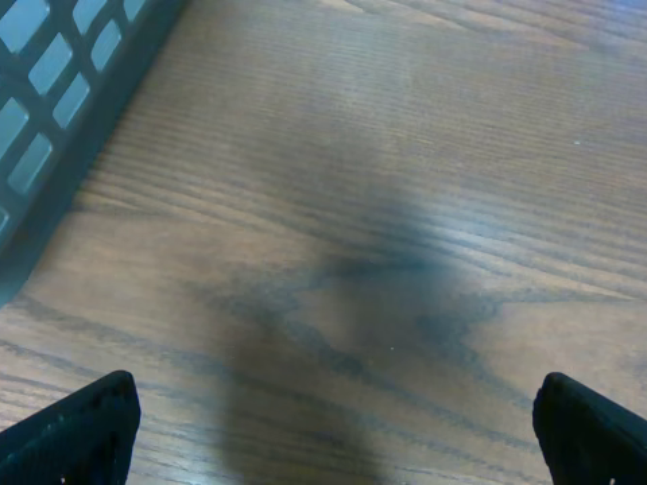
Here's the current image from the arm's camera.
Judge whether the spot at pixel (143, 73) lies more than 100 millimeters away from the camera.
Yes.

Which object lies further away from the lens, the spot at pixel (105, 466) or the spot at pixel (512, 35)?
The spot at pixel (512, 35).

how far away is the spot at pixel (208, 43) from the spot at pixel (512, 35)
Approximately 210 millimeters.

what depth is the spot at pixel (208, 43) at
Approximately 290 millimeters.

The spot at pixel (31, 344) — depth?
Approximately 214 millimeters.

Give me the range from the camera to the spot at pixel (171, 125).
Approximately 264 millimeters.

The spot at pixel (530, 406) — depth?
Approximately 208 millimeters.

